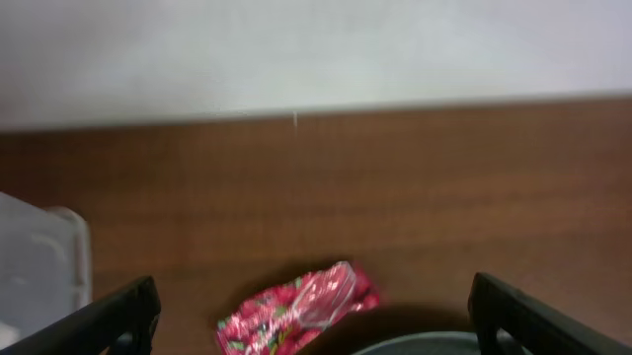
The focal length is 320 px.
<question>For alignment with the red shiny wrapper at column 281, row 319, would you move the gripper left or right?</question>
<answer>Left</answer>
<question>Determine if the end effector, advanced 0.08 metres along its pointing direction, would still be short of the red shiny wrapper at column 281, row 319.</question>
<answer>Yes</answer>
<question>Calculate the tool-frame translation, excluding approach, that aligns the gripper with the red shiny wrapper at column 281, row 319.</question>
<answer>Left 0.030 metres, down 0.157 metres</answer>
